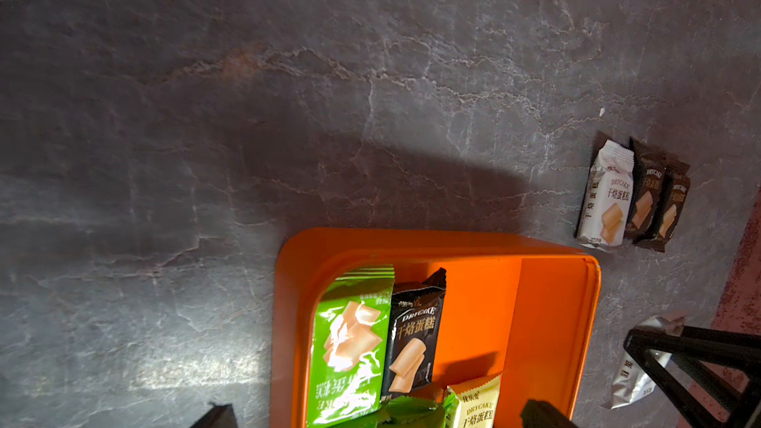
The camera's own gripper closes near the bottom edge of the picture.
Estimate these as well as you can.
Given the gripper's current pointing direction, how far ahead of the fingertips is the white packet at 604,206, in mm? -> 179 mm
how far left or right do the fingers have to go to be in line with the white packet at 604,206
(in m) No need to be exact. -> 0.19 m to the right
